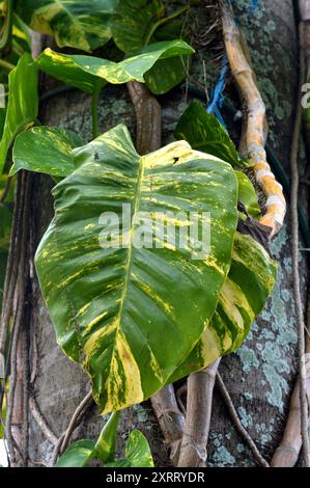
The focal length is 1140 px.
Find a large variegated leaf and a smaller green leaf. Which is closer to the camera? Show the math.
Large variegated leaf: pixel (132, 277), depth ≈ 172.2 cm
Smaller green leaf: pixel (108, 69), depth ≈ 202.9 cm
Compare the depths: 172.2 < 202.9
Closer: large variegated leaf
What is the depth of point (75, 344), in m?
1.71
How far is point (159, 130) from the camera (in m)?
2.32
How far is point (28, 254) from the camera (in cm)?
239.2
